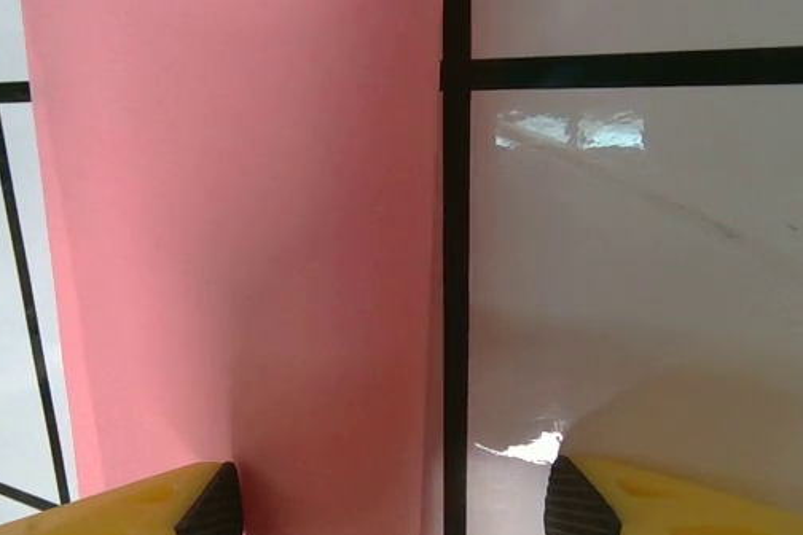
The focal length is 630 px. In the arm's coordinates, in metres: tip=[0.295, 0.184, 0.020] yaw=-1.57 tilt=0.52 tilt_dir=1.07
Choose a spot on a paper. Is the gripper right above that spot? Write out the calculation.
Paper: at (225, 220)
Spot straight below the gripper: (424, 458)
Offset right in the image ≈ -0.033 m
Offset up in the image ≈ 0.038 m
Image right, in the arm's axes = (cos(yaw), sin(yaw)) = (cos(-1.57), sin(-1.57)) = (0.001, -1.000)
Image up, in the arm's axes = (-sin(yaw), cos(yaw)) = (1.000, 0.001)
Move = offset right × image right + offset up × image up = -0.033 × (0.001, -1.000) + 0.038 × (1.000, 0.001) = (0.038, 0.033) m
Target = tip + move = (0.295, 0.184) + (0.038, 0.033) = (0.333, 0.217) m
Distance to move = √(0.038² + 0.033²) = 0.050 m
Lined up (within 0.02 m)? 0.050 ≥ 0.02, so no
